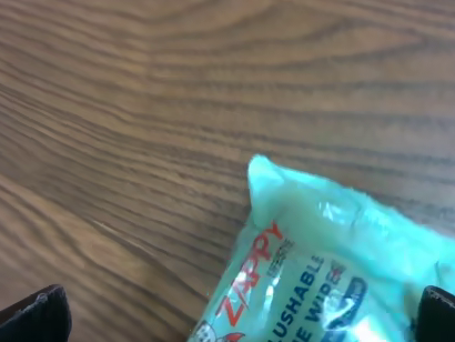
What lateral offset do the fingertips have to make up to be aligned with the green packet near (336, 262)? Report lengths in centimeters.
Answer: right: 2.8 centimeters
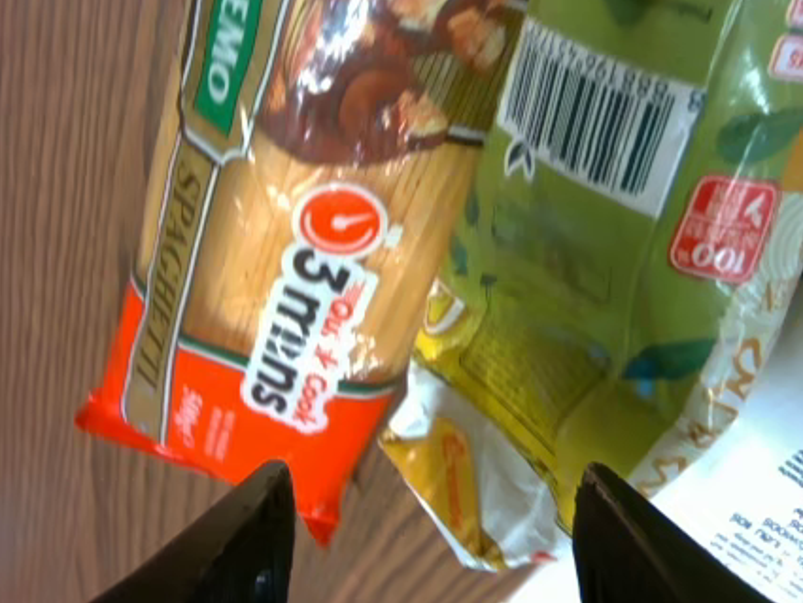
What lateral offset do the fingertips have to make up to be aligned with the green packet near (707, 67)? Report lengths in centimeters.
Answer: right: 4.1 centimeters
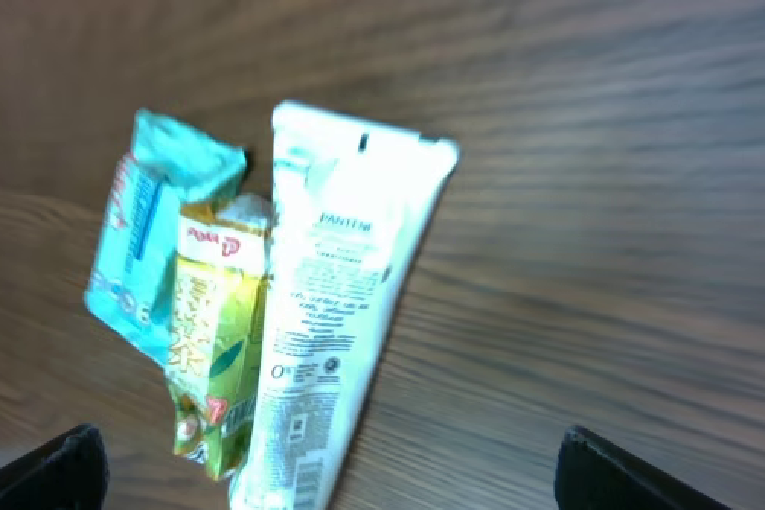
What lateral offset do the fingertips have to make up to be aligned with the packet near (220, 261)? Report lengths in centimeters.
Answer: left: 5.0 centimeters
